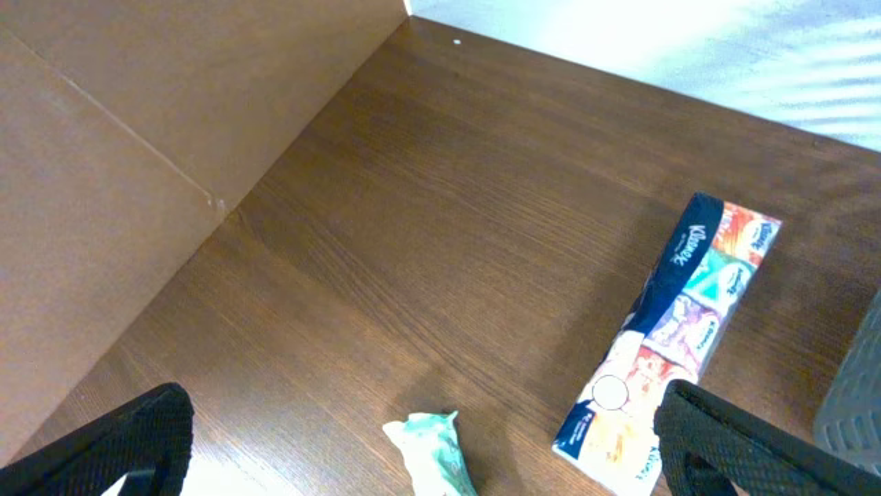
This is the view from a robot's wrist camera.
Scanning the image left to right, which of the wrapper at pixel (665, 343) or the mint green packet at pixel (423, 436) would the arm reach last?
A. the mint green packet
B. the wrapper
B. the wrapper
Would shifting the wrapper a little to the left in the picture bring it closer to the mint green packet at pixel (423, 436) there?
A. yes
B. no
A. yes
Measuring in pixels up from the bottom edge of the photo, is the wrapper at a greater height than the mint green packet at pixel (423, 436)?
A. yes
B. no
A. yes
